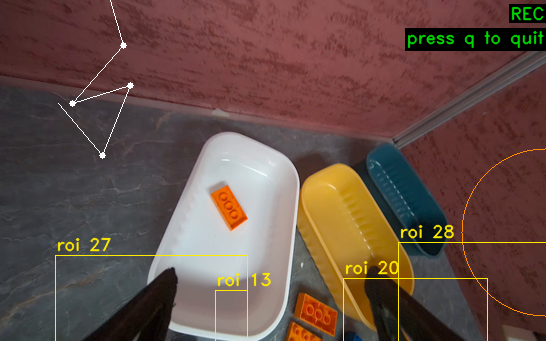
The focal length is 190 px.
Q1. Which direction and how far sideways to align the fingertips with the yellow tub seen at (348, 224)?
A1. 170 mm to the right

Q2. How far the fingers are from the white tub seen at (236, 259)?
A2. roughly 221 mm

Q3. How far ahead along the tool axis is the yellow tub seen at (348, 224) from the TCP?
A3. roughly 255 mm

